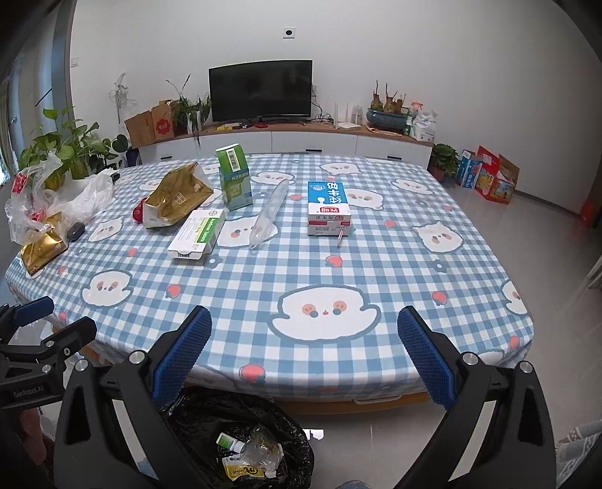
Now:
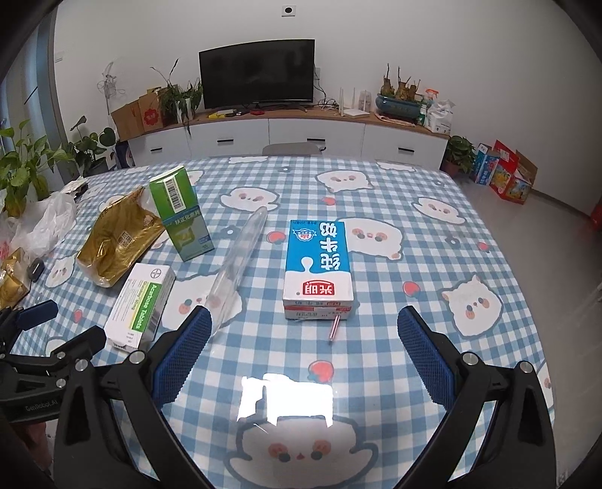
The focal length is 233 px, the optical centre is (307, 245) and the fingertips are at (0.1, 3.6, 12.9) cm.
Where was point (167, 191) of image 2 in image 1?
[228, 157]
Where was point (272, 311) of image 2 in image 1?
[298, 232]
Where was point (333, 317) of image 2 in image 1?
[339, 232]
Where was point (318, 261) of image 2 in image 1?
[328, 199]
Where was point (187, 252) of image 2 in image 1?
[234, 203]
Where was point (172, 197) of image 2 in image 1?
[232, 161]
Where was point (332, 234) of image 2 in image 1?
[335, 188]
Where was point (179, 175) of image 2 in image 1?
[236, 148]
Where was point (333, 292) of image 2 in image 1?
[338, 211]
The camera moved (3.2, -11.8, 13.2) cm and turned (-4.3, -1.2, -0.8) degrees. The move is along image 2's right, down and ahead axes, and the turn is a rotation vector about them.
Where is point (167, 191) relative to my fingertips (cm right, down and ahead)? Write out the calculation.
In image 1: (228, 157)
Lens distortion: too large to triangulate
Depth by eye ≈ 22.0 cm
Right of the camera ≈ -15.6 cm
Down from the camera ≈ -5.9 cm
Offset = (right, down, depth) − fingertips = (-15.6, -5.9, 22.0) − (0.1, 3.6, 12.9) = (-15.7, -9.5, 9.1) cm
Between the fingers? no
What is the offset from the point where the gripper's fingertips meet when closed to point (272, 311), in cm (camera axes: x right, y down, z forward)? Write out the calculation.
In image 1: (298, 232)
Lens distortion: small
Without the rotation = (298, 232) rotated by (4.3, 1.2, 0.8) degrees = (303, 214)
Disparity in y = 214 − 311 = -97 px
Pixels from centre = 214 − 245 = -31 px
Depth = (focal length × move down − pixels from centre × move ahead) / disparity = (233 × (-11.8) − (-31) × 13.2) / (-97) = (-2749.4 − (-409.2)) / (-97) = -2340.2 / (-97) = 24.1 cm
Right of the camera ≈ -3.7 cm
Down from the camera ≈ 7.2 cm
Offset = (right, down, depth) − fingertips = (-3.7, 7.2, 24.1) − (0.1, 3.6, 12.9) = (-3.8, 3.6, 11.2) cm
Between the fingers? no
